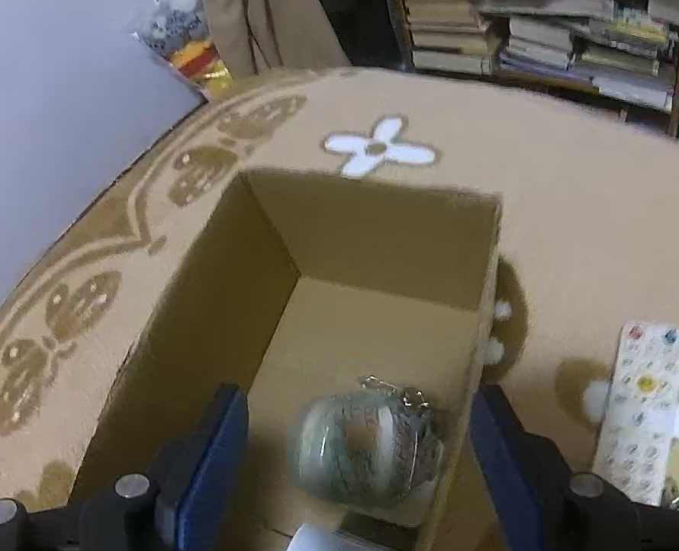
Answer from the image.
**Would you say the surface at (571, 209) or the surface at (115, 1) is farther from the camera?
Options: the surface at (115, 1) | the surface at (571, 209)**
the surface at (115, 1)

**Where along the depth axis is the surface at (273, 320), counting from the camera?
Options: 6 inches | 12 inches**
12 inches

**What distance is the surface at (366, 116) from the camera at?
Options: 11 inches | 7 inches | 29 inches | 18 inches**
18 inches

